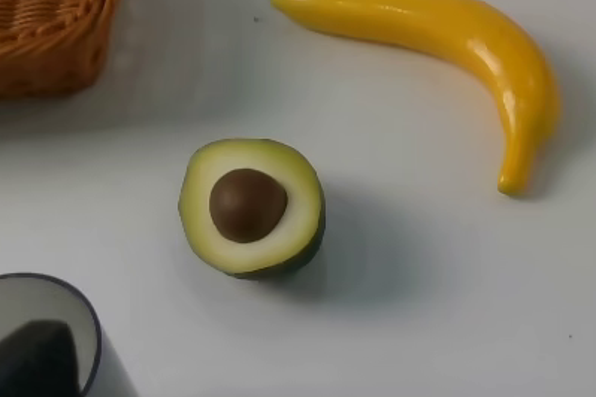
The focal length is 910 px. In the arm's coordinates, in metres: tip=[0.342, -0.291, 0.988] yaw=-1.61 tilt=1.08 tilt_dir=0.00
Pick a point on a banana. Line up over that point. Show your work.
Banana: at (447, 42)
Spot straight below the gripper: below the image
Gap right in the image ≈ 0.018 m
Gap up in the image ≈ 0.291 m
Image right, in the arm's axes = (cos(yaw), sin(yaw)) = (cos(-1.61), sin(-1.61)) = (-0.039, -0.999)
Image up, in the arm's axes = (-sin(yaw), cos(yaw)) = (0.999, -0.039)
Move = gap right × image right + gap up × image up = 0.018 × (-0.039, -0.999) + 0.291 × (0.999, -0.039) = (0.290, -0.029) m
Goal = tip + move = (0.342, -0.291) + (0.290, -0.029) = (0.632, -0.320) m
Distance to move = √(0.290² + (-0.029)²) = 0.291 m
Already lined up (within 0.02 m)? 0.291 ≥ 0.02, so no
